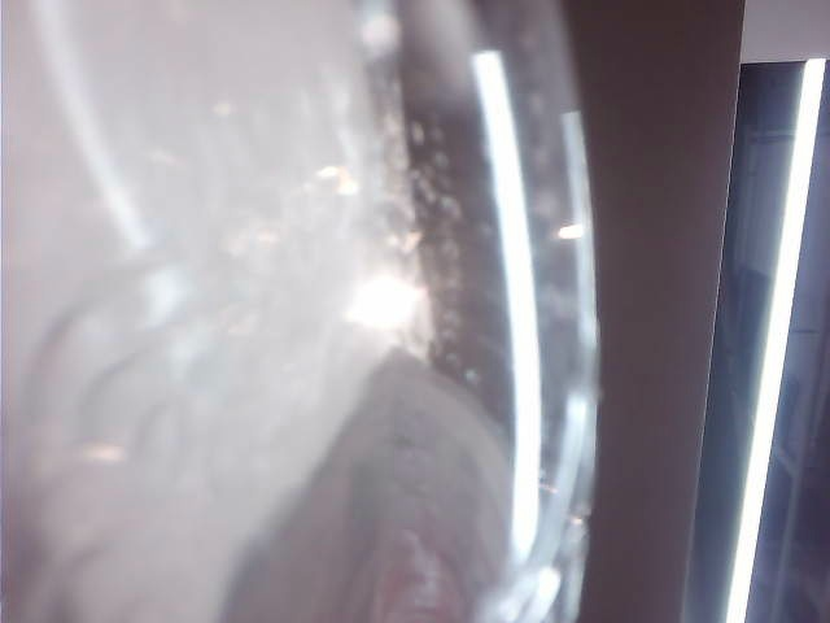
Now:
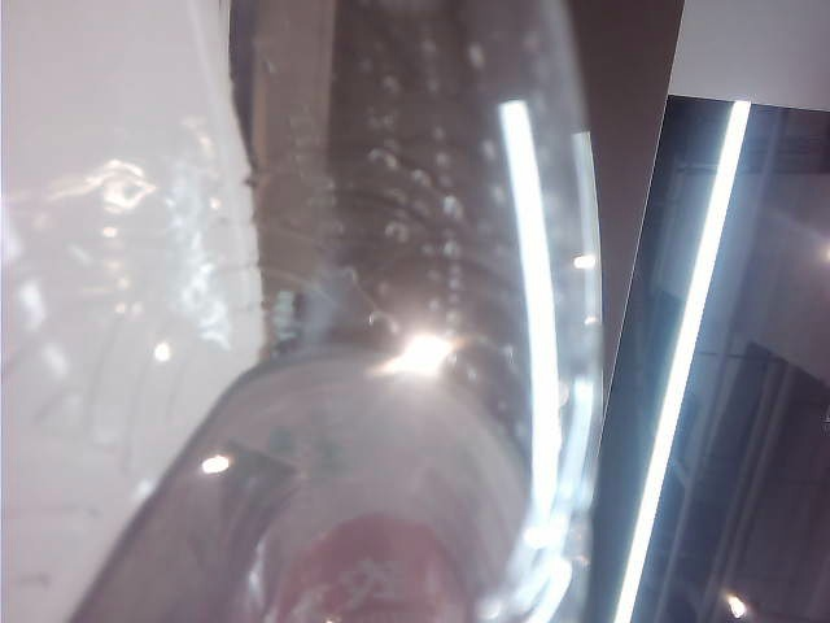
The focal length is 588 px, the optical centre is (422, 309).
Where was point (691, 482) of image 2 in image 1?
[799, 468]
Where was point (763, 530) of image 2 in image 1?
out of view
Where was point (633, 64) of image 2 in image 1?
[699, 40]
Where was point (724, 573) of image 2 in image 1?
out of view
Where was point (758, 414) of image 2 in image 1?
out of view
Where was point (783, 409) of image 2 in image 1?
out of view
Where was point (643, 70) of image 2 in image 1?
[711, 45]
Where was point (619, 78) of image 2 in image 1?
[684, 57]
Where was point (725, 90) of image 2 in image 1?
[797, 51]
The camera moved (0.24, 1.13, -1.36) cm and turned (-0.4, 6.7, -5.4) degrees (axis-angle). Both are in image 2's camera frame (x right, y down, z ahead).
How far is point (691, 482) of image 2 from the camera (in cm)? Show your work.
Match in image 1: (799, 468)
Lens distortion: small
Without the rotation = (799, 468) rotated by (0.4, -6.7, 5.4) degrees = (693, 483)
Parallax in x = 693 - 691 = 2 px, too small to triangulate
Depth by eye: about 274.3 cm
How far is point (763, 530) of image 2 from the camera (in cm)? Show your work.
Match in image 1: out of view, so can't triangulate
Depth by eye: about 269.7 cm
